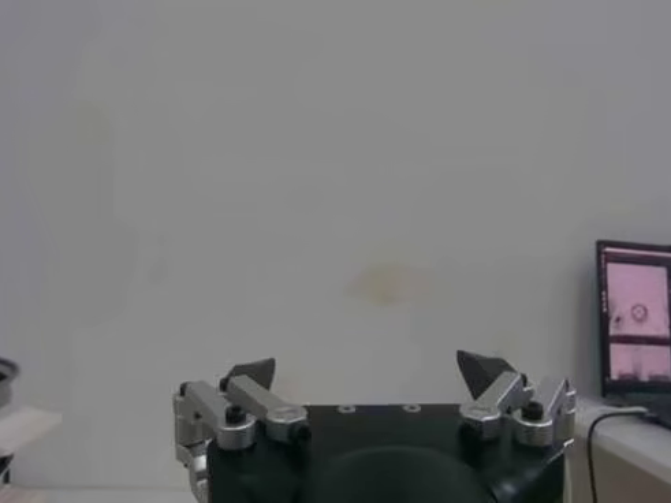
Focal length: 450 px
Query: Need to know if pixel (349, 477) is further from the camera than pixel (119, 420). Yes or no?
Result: no
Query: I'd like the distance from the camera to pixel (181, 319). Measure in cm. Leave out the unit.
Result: 67
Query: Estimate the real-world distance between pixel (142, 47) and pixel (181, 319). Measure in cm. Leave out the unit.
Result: 42
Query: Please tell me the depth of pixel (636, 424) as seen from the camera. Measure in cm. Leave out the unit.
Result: 56
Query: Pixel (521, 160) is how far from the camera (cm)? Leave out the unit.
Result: 74
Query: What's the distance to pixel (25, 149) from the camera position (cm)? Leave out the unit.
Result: 69
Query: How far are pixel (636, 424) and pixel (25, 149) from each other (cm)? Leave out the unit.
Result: 94
